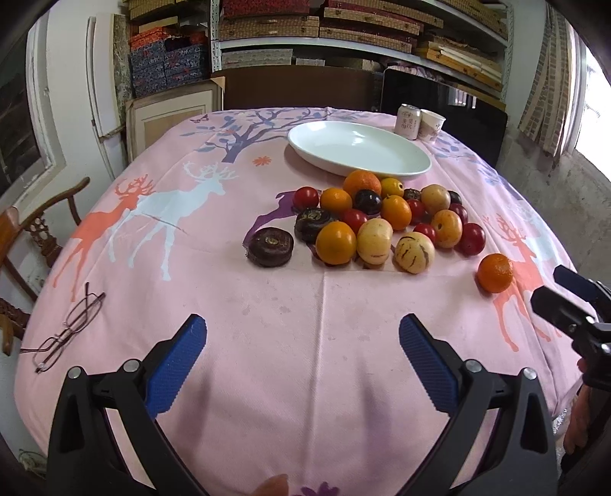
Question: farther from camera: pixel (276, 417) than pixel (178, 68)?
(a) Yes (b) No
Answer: (b) No

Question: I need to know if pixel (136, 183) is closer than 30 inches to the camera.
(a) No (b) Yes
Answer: (b) Yes

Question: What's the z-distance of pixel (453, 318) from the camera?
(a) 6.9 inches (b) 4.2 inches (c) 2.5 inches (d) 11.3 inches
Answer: (a) 6.9 inches

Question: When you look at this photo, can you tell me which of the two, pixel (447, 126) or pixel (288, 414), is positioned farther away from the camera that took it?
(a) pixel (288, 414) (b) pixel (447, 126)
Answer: (b) pixel (447, 126)

